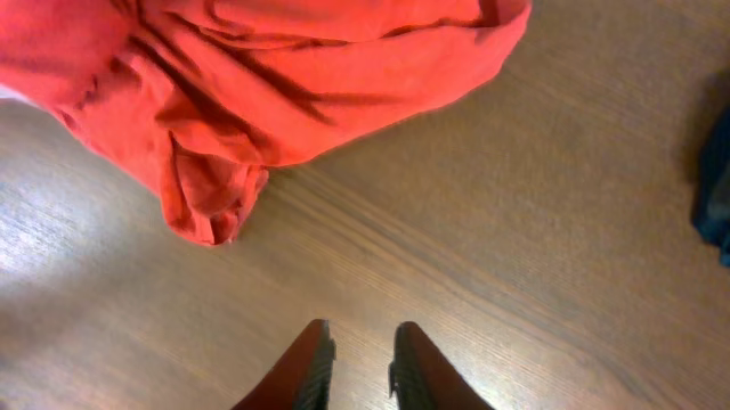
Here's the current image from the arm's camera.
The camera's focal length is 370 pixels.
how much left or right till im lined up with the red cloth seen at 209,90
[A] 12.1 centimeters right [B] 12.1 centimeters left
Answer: [B] 12.1 centimeters left
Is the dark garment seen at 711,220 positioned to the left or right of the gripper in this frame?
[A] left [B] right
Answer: [B] right
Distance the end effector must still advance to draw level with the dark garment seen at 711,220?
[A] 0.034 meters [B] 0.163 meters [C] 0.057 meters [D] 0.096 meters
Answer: [B] 0.163 meters
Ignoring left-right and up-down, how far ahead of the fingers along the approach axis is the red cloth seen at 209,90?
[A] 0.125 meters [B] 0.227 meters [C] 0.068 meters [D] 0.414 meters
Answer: [B] 0.227 meters
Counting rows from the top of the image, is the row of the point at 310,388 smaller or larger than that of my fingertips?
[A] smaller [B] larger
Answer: [B] larger
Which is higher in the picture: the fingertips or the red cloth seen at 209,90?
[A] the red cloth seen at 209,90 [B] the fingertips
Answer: [A] the red cloth seen at 209,90
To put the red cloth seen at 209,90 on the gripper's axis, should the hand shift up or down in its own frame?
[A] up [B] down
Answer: [A] up
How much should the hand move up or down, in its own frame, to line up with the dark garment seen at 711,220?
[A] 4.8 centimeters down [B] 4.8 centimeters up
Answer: [A] 4.8 centimeters down
